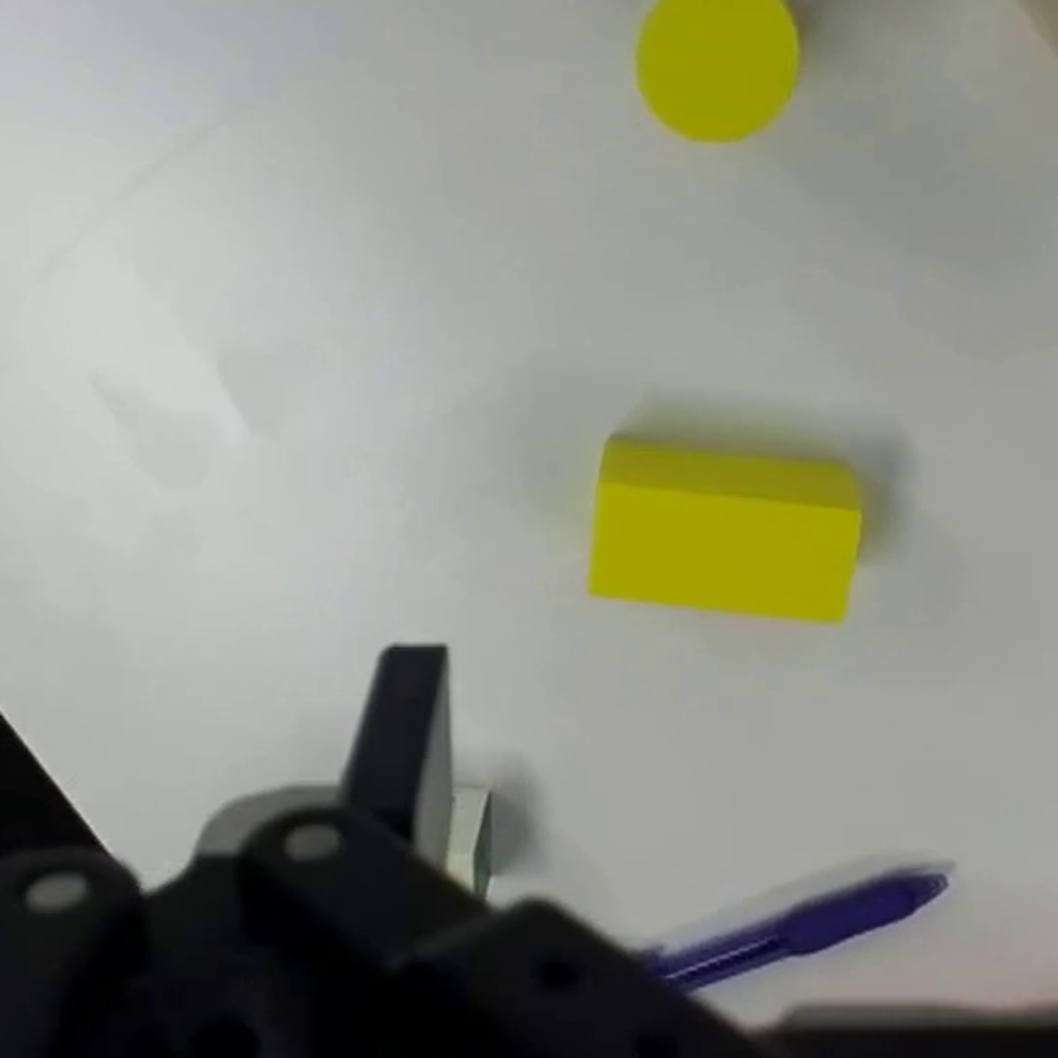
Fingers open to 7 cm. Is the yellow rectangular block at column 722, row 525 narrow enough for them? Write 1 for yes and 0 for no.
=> 1
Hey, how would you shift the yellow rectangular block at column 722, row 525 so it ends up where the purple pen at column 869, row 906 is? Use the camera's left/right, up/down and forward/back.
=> Right 4.6 cm; down 10.3 cm; forward 6.4 cm.
